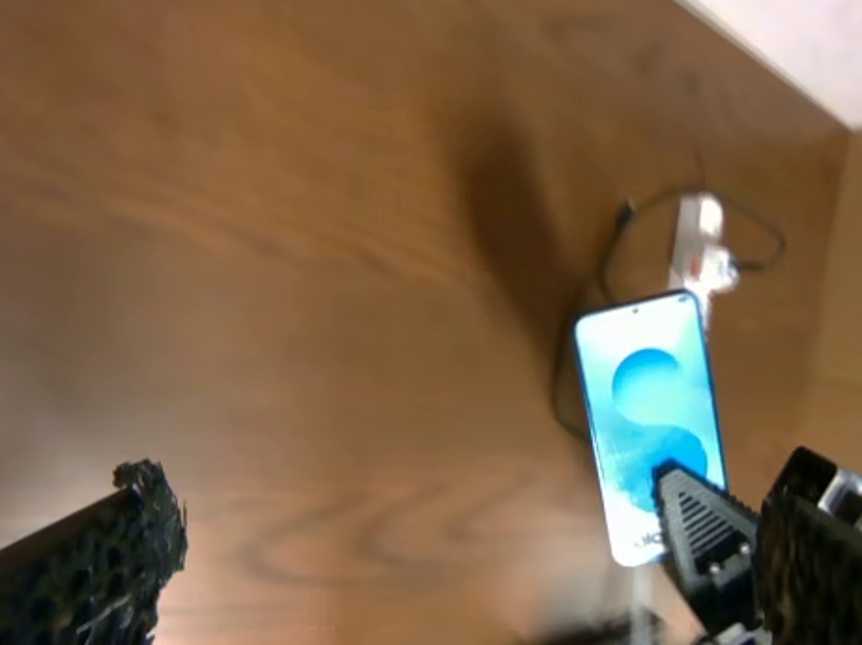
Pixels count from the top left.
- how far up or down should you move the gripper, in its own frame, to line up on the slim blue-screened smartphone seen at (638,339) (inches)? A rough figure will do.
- 4 in down.
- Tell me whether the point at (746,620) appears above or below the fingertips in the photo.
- Below.
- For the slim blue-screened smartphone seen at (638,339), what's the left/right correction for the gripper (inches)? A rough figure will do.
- 4 in right.
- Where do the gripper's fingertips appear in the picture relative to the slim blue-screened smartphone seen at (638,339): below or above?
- Below.
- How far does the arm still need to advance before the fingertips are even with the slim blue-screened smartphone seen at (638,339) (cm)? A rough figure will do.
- 23 cm.
